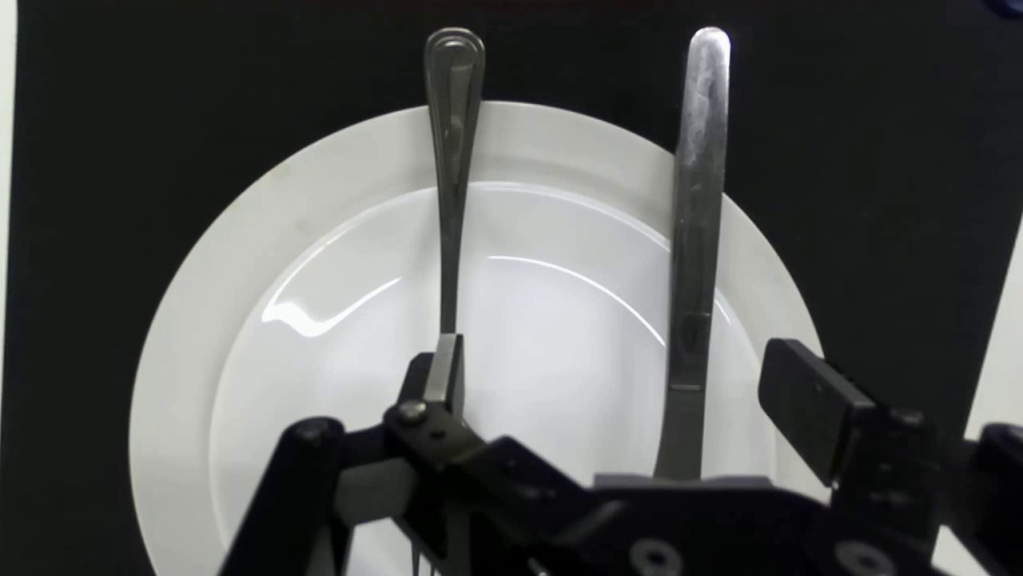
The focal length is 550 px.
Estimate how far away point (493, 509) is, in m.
0.084
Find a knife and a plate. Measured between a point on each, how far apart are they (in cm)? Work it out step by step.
Knife: at (697, 248), depth ≈ 17.7 cm
Plate: at (172, 400), depth ≈ 18.9 cm
Offset in the image plane ≈ 18.4 cm
Depth offset = 18.9 − 17.7 = 1.2 cm
Total distance = √(offset in the image plane² + depth offset²) = √(18.4² + 1.2²) = 18.4 cm
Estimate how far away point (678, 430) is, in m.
0.187
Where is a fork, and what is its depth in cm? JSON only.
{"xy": [453, 160], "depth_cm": 18.1}
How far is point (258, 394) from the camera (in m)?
0.194
